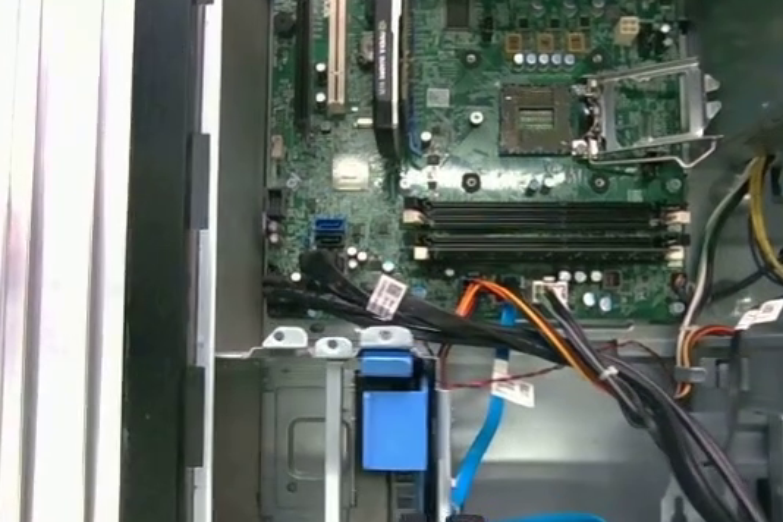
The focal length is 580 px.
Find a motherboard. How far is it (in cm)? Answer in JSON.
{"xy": [431, 126], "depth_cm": 34.3}
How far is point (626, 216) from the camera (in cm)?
33.1
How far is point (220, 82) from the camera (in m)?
0.192
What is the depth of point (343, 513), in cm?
19.9
